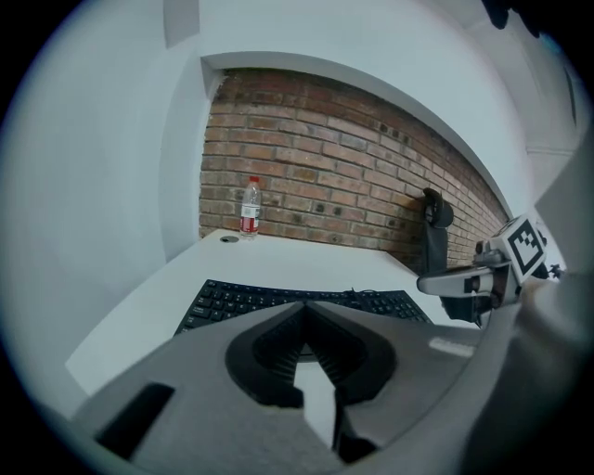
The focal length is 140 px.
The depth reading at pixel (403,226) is sixty-two centimetres.
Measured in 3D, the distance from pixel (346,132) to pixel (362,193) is twenty-six centimetres.
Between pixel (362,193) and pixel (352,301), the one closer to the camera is pixel (352,301).
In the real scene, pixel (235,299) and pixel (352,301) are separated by twenty-one centimetres, point to point.
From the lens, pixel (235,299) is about twenty centimetres away.
